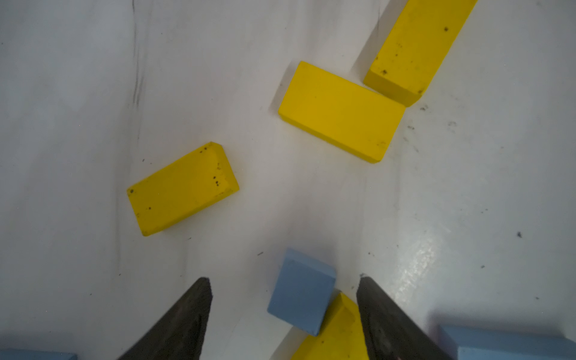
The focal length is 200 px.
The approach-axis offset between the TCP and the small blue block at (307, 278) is one centimetre.
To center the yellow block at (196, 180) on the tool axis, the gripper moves five centimetres to the left and three centimetres up.
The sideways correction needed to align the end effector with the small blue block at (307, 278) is one centimetre to the right.
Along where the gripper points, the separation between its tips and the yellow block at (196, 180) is four centimetres.
